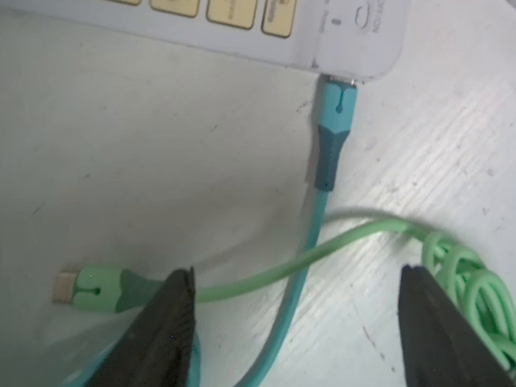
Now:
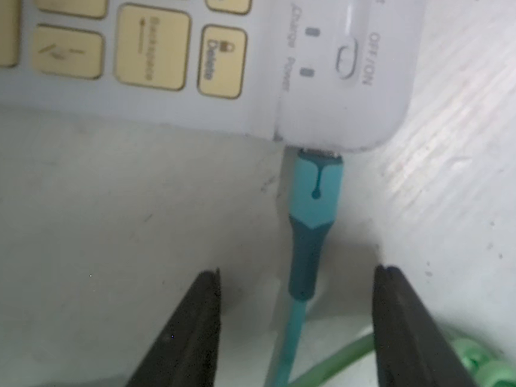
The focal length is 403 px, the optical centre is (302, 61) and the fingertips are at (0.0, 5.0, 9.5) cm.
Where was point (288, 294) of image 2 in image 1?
[315, 188]
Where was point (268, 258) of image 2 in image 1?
[299, 164]
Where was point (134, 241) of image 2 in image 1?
[203, 144]
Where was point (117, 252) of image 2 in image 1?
[189, 152]
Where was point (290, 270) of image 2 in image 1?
[317, 168]
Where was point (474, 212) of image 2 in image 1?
[446, 137]
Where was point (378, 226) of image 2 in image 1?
[379, 143]
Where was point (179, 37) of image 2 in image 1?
out of view
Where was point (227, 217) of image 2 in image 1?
[272, 130]
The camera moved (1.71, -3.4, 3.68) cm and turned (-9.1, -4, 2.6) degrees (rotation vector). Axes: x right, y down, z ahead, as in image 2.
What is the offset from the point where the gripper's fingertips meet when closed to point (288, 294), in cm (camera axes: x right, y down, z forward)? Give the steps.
Same point in image 1: (315, 188)
Lens distortion: small
Without the rotation = (315, 188) rotated by (9.1, 4, -2.6) degrees = (347, 120)
Disparity in y = 120 - 294 = -174 px
Pixels from centre = 120 - 61 = 59 px
Depth = (focal length * move down - pixels from centre * move ahead) / disparity = (403 * (-3.4) - 59 * 3.68) / (-174) = (-1370.2 - 217.12) / (-174) = -1587.32 / (-174) = 9.1 cm
Right of the camera ~ -0.3 cm
Down from the camera ~ 4.9 cm
Offset = (right, down, depth) - fingertips = (-0.3, 4.9, 9.1) - (0.0, 5.0, 9.5) = (-0.3, -0.1, -0.4) cm
Would the fingertips close on that exact spot? yes
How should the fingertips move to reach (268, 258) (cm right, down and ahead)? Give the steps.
Same point in image 1: (299, 164)
Lens distortion: small
Without the rotation = (299, 164) rotated by (9.1, 4, -2.6) degrees = (330, 97)
Disparity in y = 97 - 258 = -161 px
Pixels from centre = 97 - 61 = 36 px
Depth = (focal length * move down - pixels from centre * move ahead) / disparity = (403 * (-3.4) - 36 * 3.68) / (-161) = (-1370.2 - 132.48) / (-161) = -1502.68 / (-161) = 9.3 cm
Right of the camera ~ -0.8 cm
Down from the camera ~ 4.3 cm
Offset = (right, down, depth) - fingertips = (-0.8, 4.3, 9.3) - (0.0, 5.0, 9.5) = (-0.8, -0.7, -0.2) cm
Would the fingertips close on that exact spot? yes
